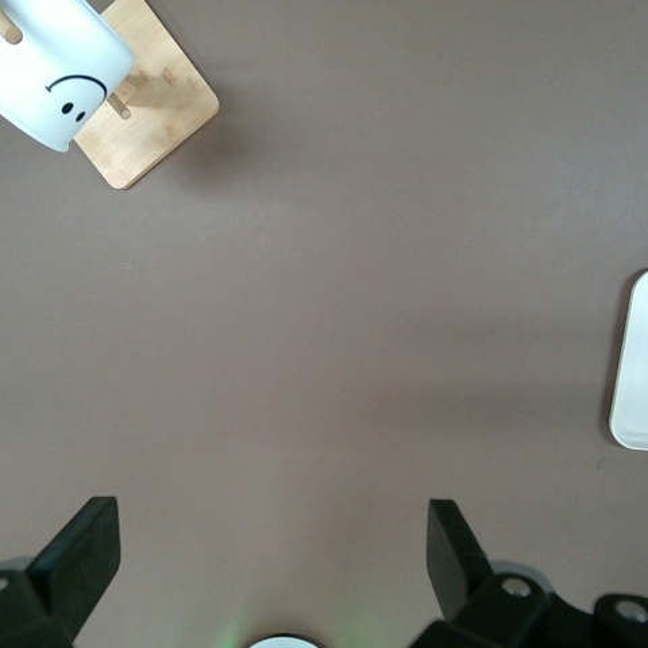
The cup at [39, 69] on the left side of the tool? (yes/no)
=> Yes
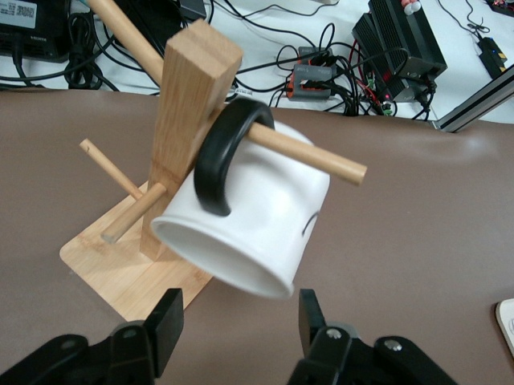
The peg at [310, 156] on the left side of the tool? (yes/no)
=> No
